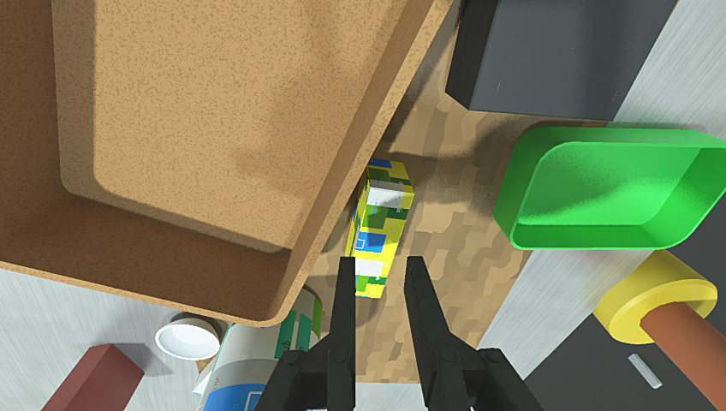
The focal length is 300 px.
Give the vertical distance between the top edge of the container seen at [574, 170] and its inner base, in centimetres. 2.5 centimetres
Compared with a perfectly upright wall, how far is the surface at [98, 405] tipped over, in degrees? 0 deg
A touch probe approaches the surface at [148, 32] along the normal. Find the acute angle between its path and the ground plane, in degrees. 90 deg
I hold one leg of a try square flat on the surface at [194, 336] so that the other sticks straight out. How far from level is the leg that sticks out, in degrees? 90 deg
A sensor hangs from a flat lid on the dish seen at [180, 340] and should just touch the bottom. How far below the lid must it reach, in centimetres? 1.0 centimetres
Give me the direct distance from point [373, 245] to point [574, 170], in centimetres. 14.8 centimetres
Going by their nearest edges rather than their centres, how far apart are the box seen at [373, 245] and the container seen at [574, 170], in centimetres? 7.2 centimetres
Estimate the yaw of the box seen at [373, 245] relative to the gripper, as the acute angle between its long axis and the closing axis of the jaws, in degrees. 80 deg
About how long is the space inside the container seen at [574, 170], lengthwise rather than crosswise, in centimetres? 12.6 centimetres
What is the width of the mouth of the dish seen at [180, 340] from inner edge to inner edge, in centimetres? 4.9 centimetres
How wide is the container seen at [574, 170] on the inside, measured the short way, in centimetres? 7.5 centimetres
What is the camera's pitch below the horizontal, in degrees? 57 deg
